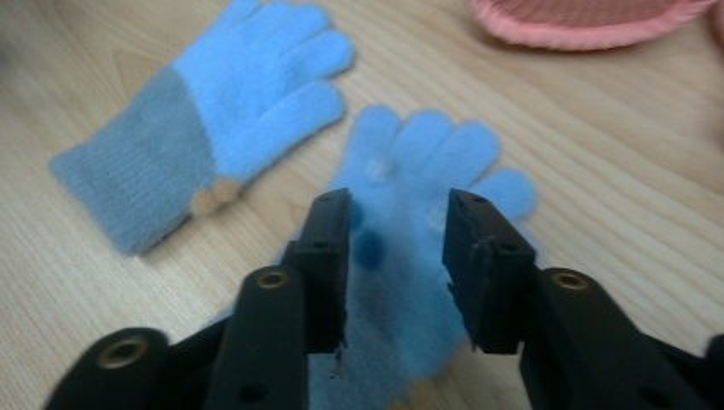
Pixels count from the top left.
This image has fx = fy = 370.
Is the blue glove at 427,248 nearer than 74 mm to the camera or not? no
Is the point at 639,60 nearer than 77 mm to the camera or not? no
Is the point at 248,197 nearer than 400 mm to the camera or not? yes
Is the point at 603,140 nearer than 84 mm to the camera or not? no
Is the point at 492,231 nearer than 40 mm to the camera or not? no
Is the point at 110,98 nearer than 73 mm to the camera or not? no
